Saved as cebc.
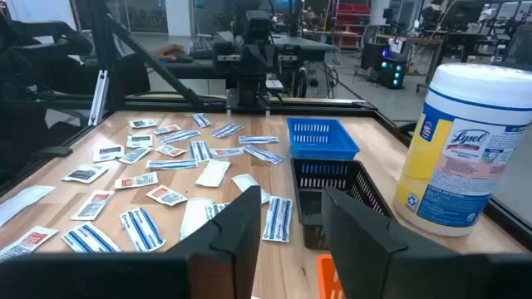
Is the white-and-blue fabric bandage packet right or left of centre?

Left

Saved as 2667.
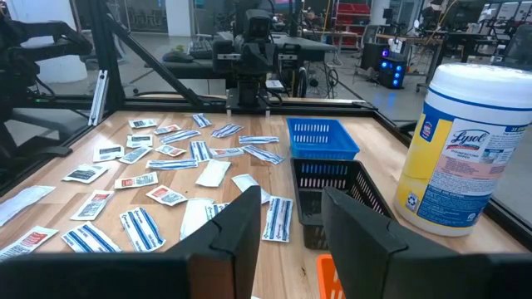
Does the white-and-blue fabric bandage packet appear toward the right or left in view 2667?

Left

